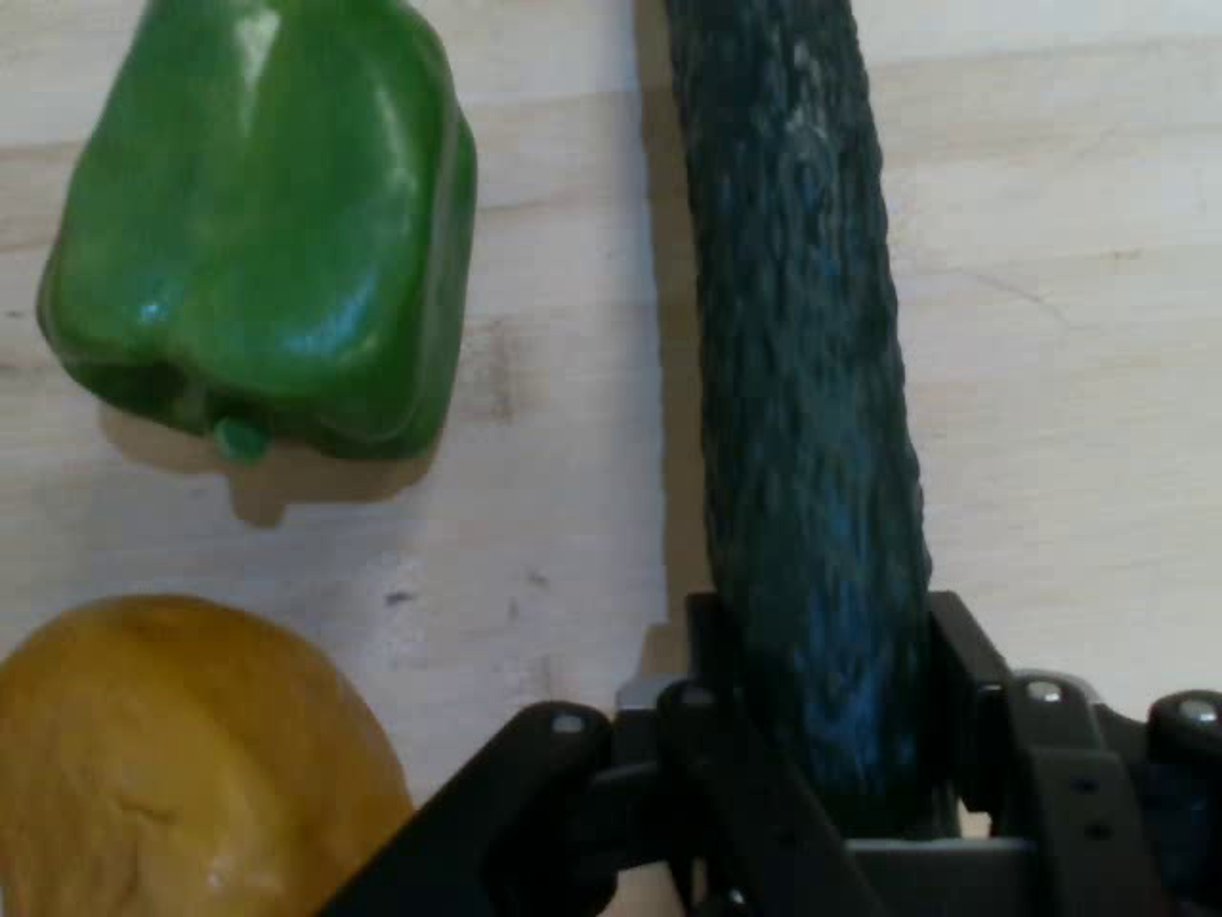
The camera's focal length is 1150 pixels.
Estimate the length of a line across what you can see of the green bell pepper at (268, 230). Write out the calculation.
Physical span: about 7.4 cm
Opposite edges: (60, 230), (472, 230)
Span in pixels = 472 - 60 = 412 px
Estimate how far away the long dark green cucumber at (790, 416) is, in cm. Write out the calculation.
Physical span: about 2.9 cm
Opposite edges: (703, 423), (903, 407)
Span in pixels = sqrt((903 - 703)^2 + (423 - 407)^2) = 201 px
Distance = focal length * physical span / span in pixels = 1150 * 2.9 / 201 = 16.6 cm
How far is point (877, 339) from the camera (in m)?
0.17
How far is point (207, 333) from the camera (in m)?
0.18
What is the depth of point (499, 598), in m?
0.23
